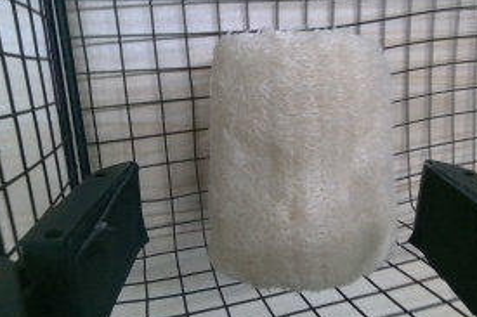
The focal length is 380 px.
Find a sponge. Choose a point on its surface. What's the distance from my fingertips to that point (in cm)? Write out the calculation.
Where the fingertips would meet: pixel (275, 184), depth ~ 11.4 cm
Sponge: pixel (302, 203), depth ~ 10.8 cm
Ahead = object depth - fingertip depth = 10.8 - 11.4 = -0.6 cm
Right of the fingertips ~ 0.7 cm
Down from the fingertips ~ 0.5 cm
Straight-line distance = sqrt(ahead**2 + right**2 + down**2) = sqrt((-0.6)**2 + 0.7**2 + 0.5**2) = 1.0 cm
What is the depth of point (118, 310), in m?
0.165
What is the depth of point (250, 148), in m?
0.112
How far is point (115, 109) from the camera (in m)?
0.148
